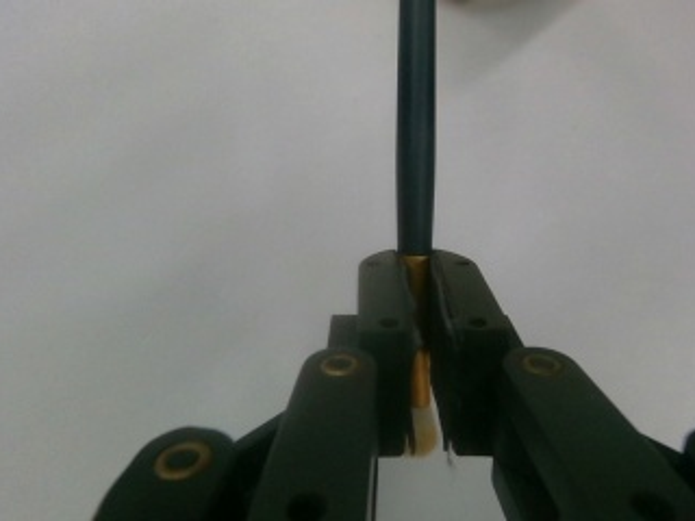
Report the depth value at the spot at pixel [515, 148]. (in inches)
The depth is 7.5 in.
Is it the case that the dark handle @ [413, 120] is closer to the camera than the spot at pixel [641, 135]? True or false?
true
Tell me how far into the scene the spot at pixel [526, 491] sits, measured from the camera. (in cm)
Maybe 6.4 cm.
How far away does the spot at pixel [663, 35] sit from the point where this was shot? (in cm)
About 21.7 cm from the camera.
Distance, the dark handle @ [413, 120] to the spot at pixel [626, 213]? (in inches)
Best guess: 5.9 in.
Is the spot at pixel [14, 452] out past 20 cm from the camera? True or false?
false
